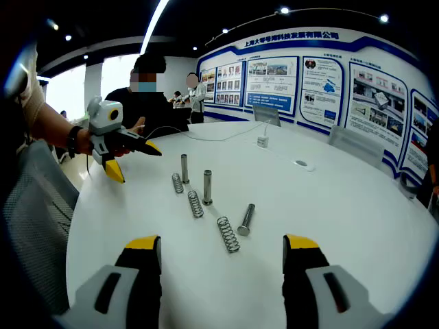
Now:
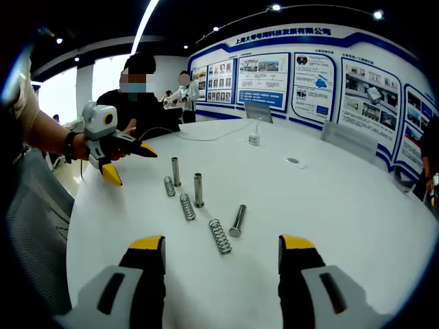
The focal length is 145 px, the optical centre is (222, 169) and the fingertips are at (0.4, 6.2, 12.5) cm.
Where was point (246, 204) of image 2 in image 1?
[255, 203]
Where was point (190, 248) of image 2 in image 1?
[196, 246]
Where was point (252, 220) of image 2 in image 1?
[261, 219]
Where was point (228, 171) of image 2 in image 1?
[237, 170]
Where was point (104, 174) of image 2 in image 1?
[107, 170]
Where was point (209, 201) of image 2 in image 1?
[217, 199]
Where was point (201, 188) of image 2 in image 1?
[210, 186]
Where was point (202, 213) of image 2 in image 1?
[210, 211]
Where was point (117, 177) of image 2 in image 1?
[120, 174]
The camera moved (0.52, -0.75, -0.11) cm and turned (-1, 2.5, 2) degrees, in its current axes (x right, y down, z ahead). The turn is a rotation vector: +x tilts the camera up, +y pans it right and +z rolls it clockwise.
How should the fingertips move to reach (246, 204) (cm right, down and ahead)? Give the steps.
Match in image 1: (255, 203)
Lens distortion: small
With the camera's turn undone = (255, 203) rotated by (1, -2.5, -2) degrees = (249, 199)
Disparity in y = 199 - 204 = -5 px, too small to triangulate
Estimated depth: about 24.5 cm
Right of the camera: about 4.3 cm
Down from the camera: about 6.0 cm
From the fingertips = (right, down, depth) - fingertips = (4.3, 6.0, 24.5) - (0.4, 6.2, 12.5) = (3.9, -0.2, 12.0) cm
Would the fingertips close on that exact spot? no
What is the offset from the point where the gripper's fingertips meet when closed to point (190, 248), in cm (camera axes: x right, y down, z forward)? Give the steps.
Match in image 1: (196, 246)
Lens distortion: too large to triangulate
Estimated depth: about 16.2 cm
Right of the camera: about -4.1 cm
Down from the camera: about 10.0 cm
From the fingertips = (right, down, depth) - fingertips = (-4.1, 10.0, 16.2) - (0.4, 6.2, 12.5) = (-4.5, 3.8, 3.7) cm
Would the fingertips close on that exact spot? no
